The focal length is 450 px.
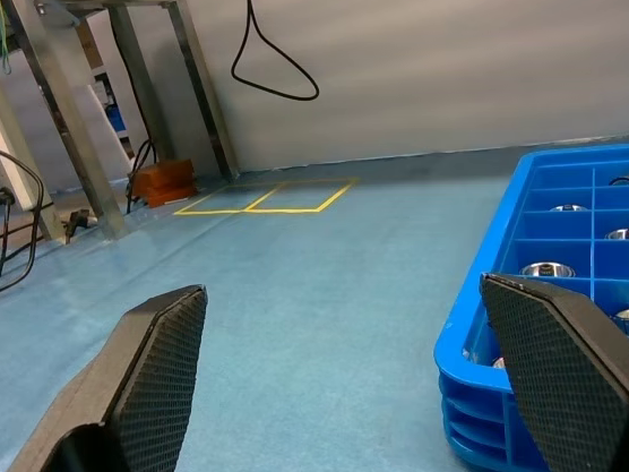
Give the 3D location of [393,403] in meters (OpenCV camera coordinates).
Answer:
(0.046, 0.098, 0.263)

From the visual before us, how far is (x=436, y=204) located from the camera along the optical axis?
54.4cm

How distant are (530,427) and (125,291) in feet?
1.625

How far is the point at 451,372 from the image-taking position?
19.4 centimetres

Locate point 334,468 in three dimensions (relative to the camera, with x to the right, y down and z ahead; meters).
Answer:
(0.010, 0.119, 0.230)

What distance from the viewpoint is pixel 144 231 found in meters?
0.723

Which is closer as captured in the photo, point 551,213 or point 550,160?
point 551,213

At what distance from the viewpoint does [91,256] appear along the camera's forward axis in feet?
2.177

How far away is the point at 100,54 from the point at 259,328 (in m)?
0.909

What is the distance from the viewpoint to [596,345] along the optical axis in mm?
71

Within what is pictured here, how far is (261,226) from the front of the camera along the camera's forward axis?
0.613 m

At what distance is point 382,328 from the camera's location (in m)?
0.333

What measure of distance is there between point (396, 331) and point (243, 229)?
0.341 meters

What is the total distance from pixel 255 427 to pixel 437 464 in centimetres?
10.8

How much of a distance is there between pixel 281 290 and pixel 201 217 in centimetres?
33.6

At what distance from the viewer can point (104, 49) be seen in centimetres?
97.9

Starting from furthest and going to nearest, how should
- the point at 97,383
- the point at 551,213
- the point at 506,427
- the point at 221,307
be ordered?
1. the point at 221,307
2. the point at 551,213
3. the point at 506,427
4. the point at 97,383

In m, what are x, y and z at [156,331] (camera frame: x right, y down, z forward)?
(-0.028, 0.017, 0.078)

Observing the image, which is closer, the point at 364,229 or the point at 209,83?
the point at 364,229

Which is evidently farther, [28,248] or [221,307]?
[28,248]

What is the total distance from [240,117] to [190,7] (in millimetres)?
231

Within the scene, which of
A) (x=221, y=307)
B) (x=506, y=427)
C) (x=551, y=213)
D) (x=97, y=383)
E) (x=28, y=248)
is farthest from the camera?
(x=28, y=248)

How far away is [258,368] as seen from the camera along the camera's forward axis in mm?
321
